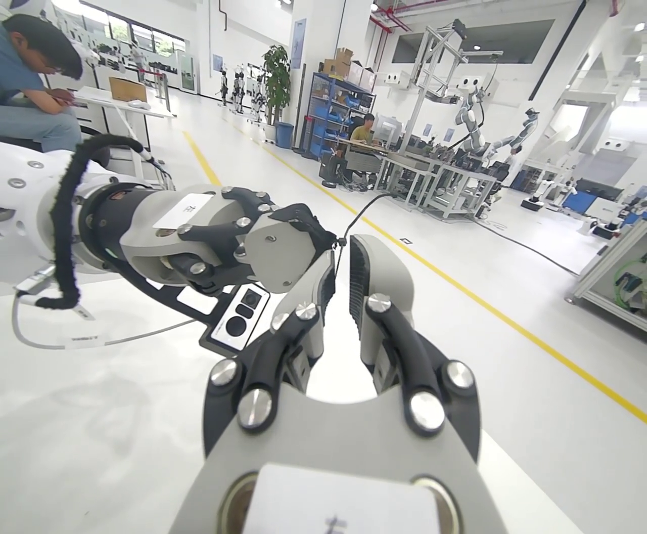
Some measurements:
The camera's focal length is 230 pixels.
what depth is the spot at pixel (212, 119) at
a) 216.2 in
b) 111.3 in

a)

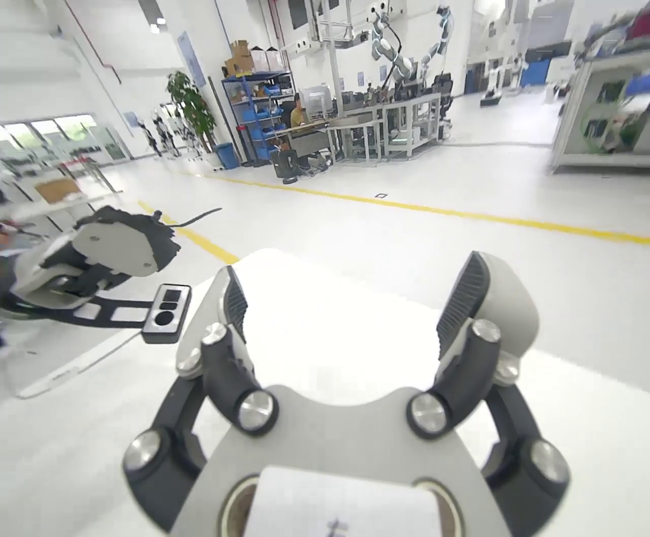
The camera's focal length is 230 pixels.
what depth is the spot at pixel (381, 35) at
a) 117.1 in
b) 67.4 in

a)

